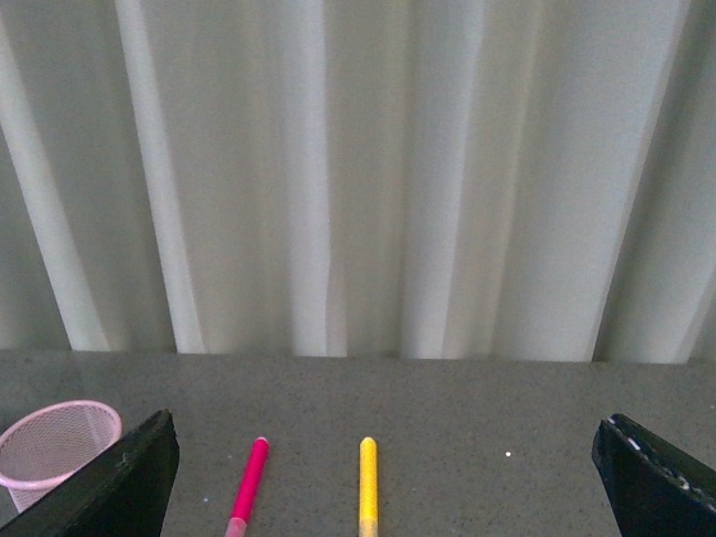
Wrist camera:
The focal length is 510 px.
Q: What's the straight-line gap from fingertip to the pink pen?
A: Approx. 37 cm.
